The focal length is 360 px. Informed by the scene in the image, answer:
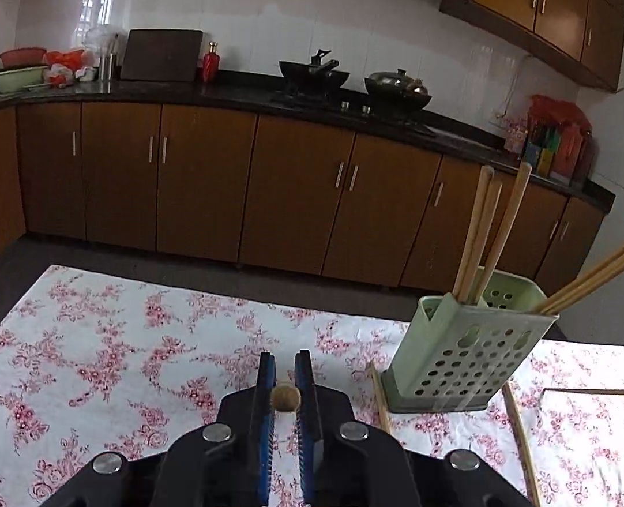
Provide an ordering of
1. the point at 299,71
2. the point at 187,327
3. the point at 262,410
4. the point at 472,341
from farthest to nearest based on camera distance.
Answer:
the point at 299,71
the point at 187,327
the point at 472,341
the point at 262,410

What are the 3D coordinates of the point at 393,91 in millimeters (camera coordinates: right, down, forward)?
(362, -707, 1422)

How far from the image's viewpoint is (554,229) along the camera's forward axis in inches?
61.11

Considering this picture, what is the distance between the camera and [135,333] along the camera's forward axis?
33.2 centimetres

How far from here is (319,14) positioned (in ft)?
5.051

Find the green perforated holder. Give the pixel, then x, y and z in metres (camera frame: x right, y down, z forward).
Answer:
(466, 353), at (0.138, 0.086, 0.286)

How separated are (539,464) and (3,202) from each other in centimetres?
192.4

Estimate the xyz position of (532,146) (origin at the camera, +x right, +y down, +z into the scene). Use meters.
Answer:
(1.307, -0.645, 1.748)

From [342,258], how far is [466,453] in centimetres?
152.0

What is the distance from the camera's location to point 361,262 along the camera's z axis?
5.257 feet

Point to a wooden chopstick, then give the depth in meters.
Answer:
(286, 397), 0.118 meters

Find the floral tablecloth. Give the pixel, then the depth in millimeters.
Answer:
(85, 377), 264 millimeters

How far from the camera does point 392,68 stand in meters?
1.694

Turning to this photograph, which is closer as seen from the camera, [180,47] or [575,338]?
[180,47]

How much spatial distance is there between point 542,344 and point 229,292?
1.225m

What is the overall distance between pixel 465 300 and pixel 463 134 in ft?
6.356

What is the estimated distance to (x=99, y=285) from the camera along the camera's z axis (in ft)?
1.242

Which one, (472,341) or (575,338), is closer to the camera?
(472,341)

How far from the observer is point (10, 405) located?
20.4 cm

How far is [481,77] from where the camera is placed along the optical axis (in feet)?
5.635
